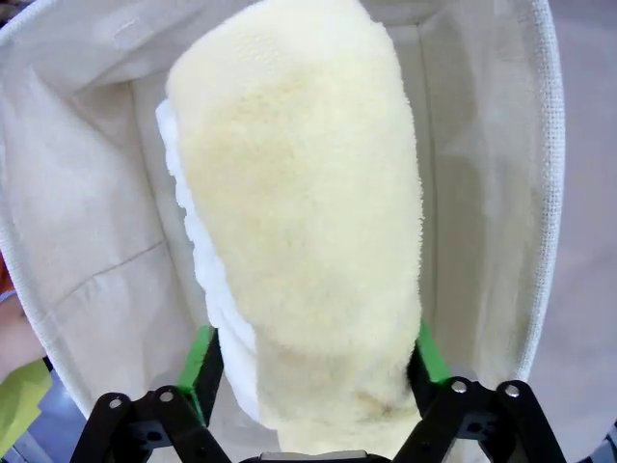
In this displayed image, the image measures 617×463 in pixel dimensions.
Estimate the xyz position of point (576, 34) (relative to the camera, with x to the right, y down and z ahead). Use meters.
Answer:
(0.201, -0.152, 0.172)

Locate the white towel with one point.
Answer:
(208, 280)

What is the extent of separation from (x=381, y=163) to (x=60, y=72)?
16.4 centimetres

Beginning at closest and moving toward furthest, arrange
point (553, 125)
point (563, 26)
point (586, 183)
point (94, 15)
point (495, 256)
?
1. point (553, 125)
2. point (94, 15)
3. point (495, 256)
4. point (563, 26)
5. point (586, 183)

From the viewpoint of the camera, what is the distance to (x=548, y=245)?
0.316 ft

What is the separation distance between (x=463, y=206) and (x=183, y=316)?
22.2 cm

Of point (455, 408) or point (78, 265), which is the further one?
point (78, 265)

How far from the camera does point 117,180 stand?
0.19 metres

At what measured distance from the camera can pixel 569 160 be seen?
0.685 ft

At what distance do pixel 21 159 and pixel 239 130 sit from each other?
126 millimetres

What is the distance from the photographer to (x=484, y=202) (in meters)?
0.17

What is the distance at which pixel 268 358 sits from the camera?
0.374 ft

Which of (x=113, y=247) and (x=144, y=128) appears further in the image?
(x=144, y=128)

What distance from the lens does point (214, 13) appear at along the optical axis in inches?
5.78

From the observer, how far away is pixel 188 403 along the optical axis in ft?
0.30

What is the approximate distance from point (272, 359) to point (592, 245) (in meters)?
0.28

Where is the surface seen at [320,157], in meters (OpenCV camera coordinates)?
(0.003, -0.021, 0.093)

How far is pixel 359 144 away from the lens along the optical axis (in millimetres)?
95
